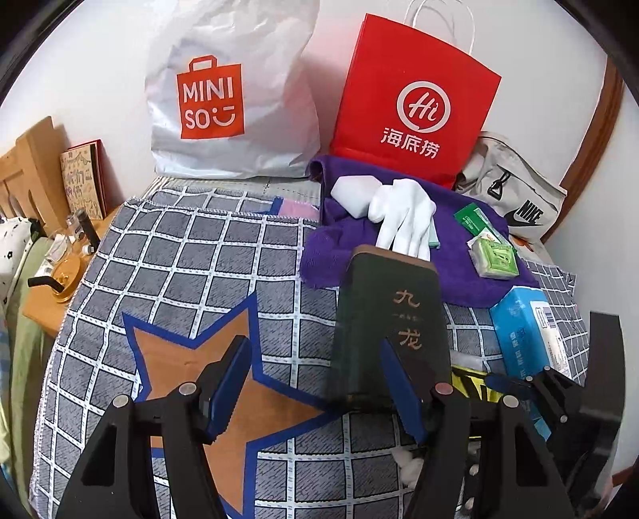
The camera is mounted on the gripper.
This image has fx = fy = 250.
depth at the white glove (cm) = 25.1
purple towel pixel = (459, 256)
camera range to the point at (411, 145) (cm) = 32.1
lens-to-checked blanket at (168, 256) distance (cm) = 22.3
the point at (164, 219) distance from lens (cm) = 24.4
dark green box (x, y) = (389, 319)
